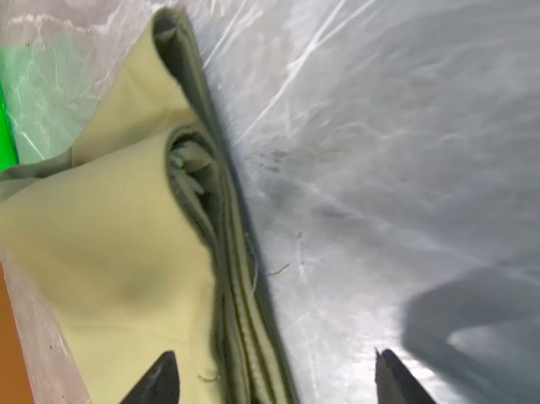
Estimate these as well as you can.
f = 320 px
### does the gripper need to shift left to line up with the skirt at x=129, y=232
yes

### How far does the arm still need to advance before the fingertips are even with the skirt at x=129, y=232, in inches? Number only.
2

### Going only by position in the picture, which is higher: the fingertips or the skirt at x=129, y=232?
the skirt at x=129, y=232

